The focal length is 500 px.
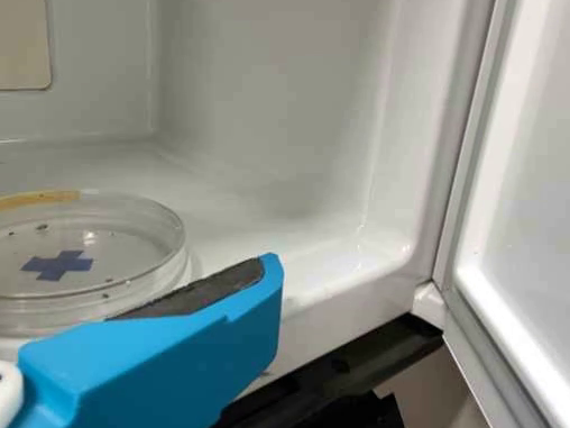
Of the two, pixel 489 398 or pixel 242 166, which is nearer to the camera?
pixel 489 398

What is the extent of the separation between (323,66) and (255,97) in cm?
7.6

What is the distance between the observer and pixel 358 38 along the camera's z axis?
0.28 m

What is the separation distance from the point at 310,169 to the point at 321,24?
89 millimetres

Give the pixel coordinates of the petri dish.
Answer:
(60, 265)

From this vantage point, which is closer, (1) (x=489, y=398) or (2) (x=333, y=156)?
(1) (x=489, y=398)

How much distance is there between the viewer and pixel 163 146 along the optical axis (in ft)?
1.57

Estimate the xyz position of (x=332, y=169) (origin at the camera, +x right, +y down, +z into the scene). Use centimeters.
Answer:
(2.9, -2.8, 31.2)

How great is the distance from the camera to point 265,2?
345 millimetres

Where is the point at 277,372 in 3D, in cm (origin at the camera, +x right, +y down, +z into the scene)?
(-0.3, 6.9, 22.5)

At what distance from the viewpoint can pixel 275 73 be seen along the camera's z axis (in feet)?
1.14

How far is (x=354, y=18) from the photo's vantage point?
283mm

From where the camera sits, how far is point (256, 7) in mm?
354

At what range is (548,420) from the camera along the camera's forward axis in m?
0.17

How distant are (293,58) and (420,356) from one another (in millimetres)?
197

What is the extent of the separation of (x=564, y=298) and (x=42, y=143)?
0.41 m

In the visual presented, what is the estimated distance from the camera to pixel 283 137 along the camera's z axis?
347 millimetres
